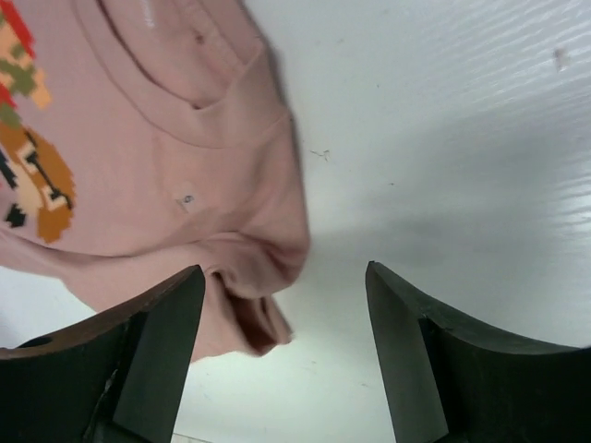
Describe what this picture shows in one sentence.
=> A dusty pink garment with a colourful blocky print lies partly folded on a pale surface, with two dark gripper fingers at the bottom of the view.
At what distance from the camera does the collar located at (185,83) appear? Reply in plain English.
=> That's 19.3 centimeters.
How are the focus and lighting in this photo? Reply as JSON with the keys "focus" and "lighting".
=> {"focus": "slightly soft", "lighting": "fairly even, with soft shadows"}
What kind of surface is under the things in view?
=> A plain, whitish flat surface
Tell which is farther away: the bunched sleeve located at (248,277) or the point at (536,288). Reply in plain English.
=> The bunched sleeve located at (248,277) is the farther one.
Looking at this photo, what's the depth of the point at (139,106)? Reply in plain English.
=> 21.2 centimeters, roughly.
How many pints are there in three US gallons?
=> 24 pints
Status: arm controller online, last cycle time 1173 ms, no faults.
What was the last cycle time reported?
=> 1173 ms
